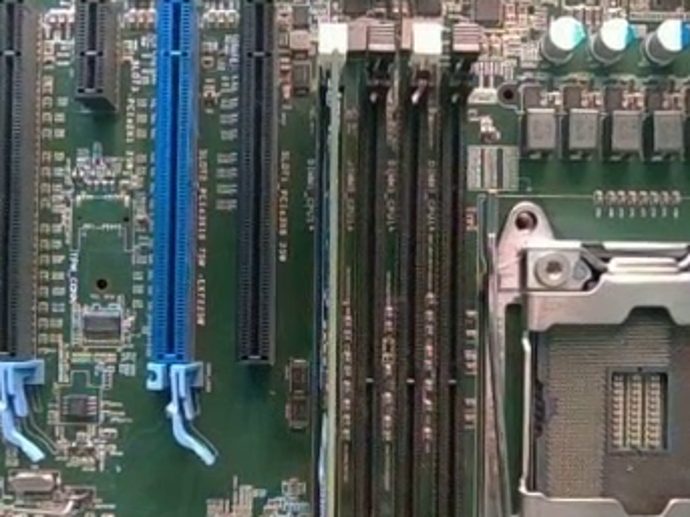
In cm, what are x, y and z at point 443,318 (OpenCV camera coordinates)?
(2.4, 1.5, 20.0)

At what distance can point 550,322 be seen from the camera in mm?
195

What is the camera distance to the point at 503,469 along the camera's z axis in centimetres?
19.4

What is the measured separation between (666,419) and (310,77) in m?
0.125

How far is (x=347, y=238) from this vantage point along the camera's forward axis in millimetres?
202

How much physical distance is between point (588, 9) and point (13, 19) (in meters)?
0.145

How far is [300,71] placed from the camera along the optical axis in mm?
208

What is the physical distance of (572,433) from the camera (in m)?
0.198

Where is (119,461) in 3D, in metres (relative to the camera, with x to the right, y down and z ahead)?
(-0.057, 0.052, 0.195)

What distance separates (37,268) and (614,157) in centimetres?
15.0

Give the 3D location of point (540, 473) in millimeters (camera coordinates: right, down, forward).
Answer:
(49, 54, 196)

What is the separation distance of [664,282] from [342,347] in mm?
80

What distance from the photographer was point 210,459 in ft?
0.590

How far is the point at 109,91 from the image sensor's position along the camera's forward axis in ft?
0.654

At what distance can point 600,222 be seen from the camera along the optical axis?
206mm

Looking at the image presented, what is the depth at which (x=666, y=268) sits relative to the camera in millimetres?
200

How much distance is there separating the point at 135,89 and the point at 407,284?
86mm

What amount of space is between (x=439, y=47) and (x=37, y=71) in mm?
101
